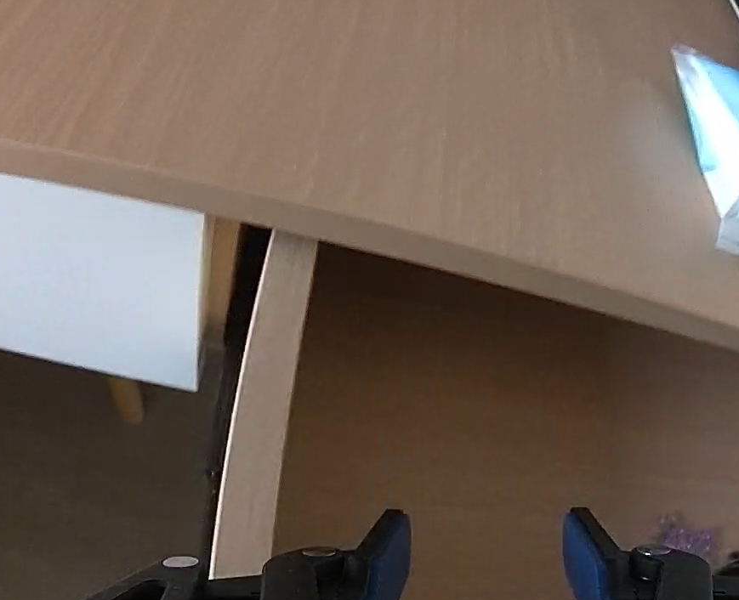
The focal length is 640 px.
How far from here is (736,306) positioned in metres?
0.240

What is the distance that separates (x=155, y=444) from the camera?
0.928m

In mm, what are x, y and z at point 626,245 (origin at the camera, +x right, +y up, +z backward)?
(101, 24, -234)

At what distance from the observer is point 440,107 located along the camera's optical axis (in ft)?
0.780

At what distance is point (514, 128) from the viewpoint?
0.246 metres

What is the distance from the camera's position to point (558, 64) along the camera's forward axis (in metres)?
0.283

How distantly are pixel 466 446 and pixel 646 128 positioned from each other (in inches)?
7.17

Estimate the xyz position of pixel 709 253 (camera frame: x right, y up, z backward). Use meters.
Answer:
(0.151, 0.024, -0.251)

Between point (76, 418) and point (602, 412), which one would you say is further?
point (76, 418)

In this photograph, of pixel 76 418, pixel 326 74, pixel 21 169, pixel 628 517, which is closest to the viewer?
pixel 21 169

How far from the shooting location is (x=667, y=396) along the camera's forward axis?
1.089ft

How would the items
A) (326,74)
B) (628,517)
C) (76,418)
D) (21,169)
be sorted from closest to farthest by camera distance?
(21,169), (326,74), (628,517), (76,418)

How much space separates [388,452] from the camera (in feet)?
0.901

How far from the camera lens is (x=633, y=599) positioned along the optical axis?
85mm

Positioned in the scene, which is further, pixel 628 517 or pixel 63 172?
pixel 628 517

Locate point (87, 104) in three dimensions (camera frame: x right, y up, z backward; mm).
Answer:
(-97, 66, -188)

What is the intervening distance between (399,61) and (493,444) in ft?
0.593

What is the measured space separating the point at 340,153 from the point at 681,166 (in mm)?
176

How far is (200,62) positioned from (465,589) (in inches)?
9.49

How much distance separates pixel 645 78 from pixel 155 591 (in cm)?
33.7

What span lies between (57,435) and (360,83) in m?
0.873

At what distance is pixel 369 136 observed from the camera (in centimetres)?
21.7

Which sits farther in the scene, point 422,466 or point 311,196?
point 422,466
